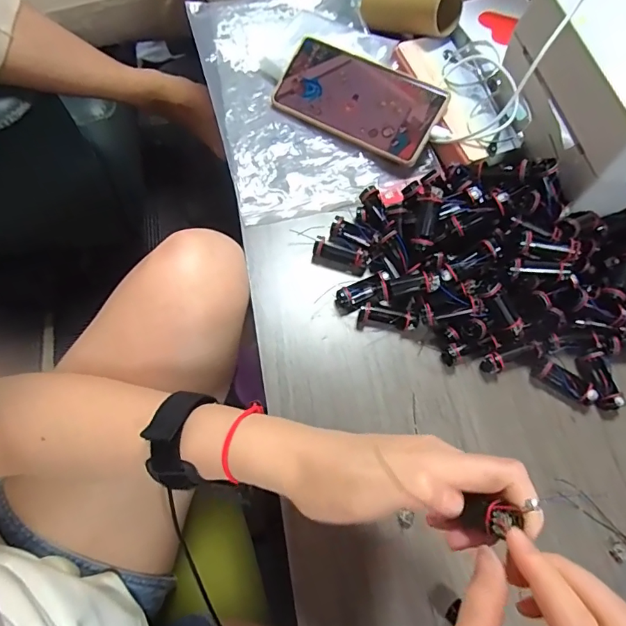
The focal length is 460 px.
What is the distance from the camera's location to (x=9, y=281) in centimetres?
113.3

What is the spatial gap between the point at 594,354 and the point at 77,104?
0.943 m

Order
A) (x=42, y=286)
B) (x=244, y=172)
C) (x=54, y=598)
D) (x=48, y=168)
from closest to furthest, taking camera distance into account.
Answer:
(x=54, y=598)
(x=244, y=172)
(x=48, y=168)
(x=42, y=286)

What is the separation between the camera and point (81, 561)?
0.388 metres

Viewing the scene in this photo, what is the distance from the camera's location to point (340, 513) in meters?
0.221

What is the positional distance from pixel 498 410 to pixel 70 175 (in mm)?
956

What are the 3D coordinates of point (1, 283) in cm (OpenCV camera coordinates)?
(-78.7, -7.2, 112.8)

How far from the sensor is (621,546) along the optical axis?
13.07 inches

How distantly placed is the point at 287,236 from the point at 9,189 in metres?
0.820

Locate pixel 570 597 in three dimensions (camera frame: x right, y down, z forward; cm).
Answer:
(10.2, 11.3, 18.2)

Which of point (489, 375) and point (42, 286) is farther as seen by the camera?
point (42, 286)

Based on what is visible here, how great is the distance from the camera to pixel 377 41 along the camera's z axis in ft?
1.577

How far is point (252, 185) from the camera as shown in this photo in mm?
439

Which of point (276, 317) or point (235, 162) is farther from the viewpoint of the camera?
point (235, 162)

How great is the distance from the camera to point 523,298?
14.85 inches

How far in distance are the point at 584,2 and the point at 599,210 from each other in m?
0.159

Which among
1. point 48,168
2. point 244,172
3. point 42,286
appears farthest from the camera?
point 42,286

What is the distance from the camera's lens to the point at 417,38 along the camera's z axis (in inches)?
19.26

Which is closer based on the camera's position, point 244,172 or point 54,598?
point 54,598

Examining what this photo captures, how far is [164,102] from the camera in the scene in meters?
0.774

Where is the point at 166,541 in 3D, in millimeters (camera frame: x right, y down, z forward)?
(-153, 237, 459)

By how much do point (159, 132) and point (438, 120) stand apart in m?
1.137

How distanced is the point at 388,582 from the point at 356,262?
249mm
